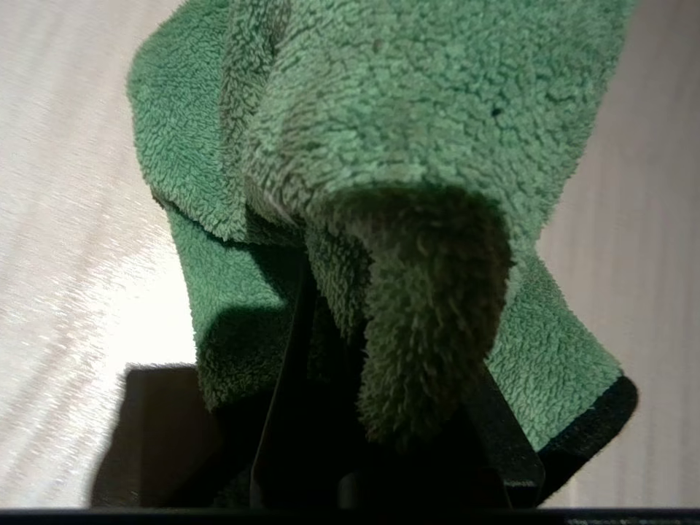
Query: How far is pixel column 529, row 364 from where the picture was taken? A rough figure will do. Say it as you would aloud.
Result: One hundred twenty millimetres
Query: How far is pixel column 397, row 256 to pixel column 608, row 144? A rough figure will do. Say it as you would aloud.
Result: One hundred fifty-six millimetres
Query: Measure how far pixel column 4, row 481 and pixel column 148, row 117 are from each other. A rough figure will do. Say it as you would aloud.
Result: Ninety-six millimetres
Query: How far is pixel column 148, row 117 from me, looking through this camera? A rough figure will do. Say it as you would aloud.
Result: One hundred nineteen millimetres
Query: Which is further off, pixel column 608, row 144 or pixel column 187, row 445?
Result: Pixel column 608, row 144
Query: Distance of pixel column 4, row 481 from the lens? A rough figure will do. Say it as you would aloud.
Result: One hundred eight millimetres
